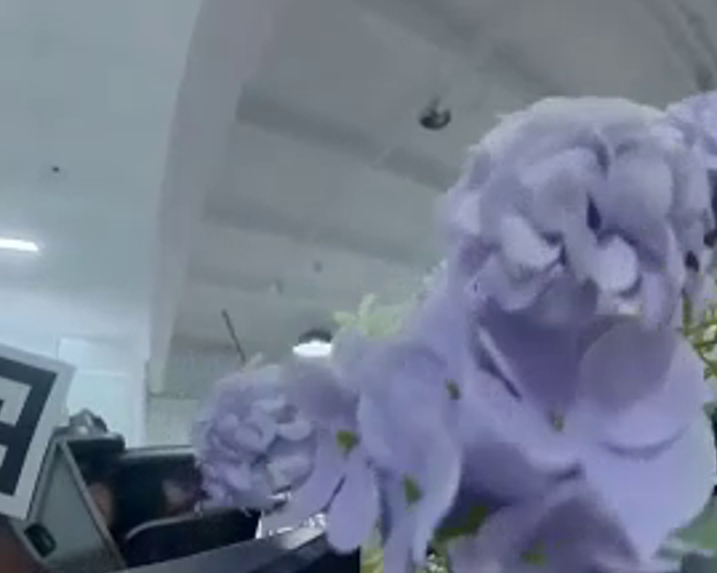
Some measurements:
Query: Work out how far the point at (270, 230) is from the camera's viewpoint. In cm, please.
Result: Approximately 494.0cm.
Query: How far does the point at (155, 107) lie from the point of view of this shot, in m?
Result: Approximately 3.152m.
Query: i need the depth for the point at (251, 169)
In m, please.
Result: Approximately 3.964m.
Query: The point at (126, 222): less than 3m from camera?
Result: Nope.
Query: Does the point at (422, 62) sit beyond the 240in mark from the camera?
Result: Nope.
